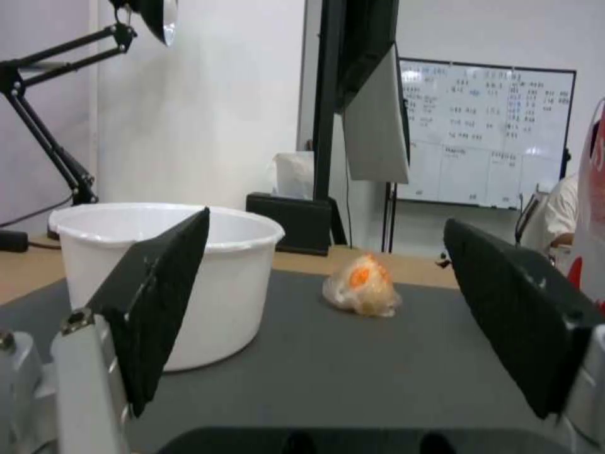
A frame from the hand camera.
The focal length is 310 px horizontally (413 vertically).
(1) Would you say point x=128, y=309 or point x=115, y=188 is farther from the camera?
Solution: Point x=115, y=188 sits farther back.
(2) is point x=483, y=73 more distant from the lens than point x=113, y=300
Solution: yes
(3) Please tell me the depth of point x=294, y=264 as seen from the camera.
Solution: Approximately 0.639 m.
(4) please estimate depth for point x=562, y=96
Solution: I'd estimate 2.693 m.
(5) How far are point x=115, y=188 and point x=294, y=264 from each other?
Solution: Somewhere around 0.559 m.
